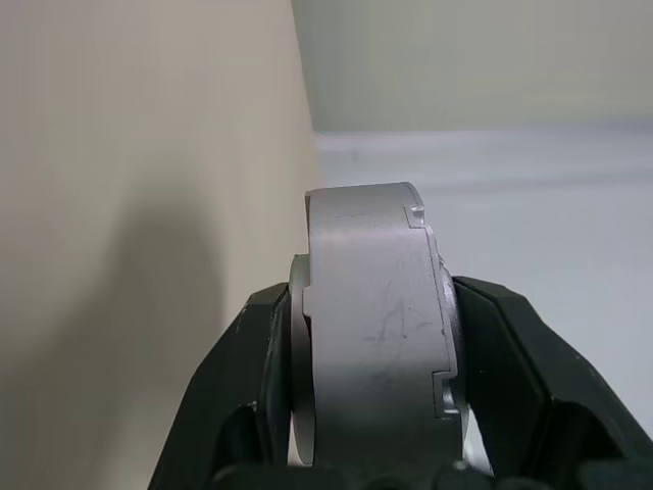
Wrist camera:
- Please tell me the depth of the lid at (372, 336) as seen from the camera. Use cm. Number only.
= 7.6
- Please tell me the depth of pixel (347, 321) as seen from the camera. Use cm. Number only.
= 7.7
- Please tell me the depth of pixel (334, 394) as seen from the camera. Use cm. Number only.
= 7.3
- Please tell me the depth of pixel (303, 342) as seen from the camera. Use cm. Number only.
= 8.3
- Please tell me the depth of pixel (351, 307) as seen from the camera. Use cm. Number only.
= 7.9
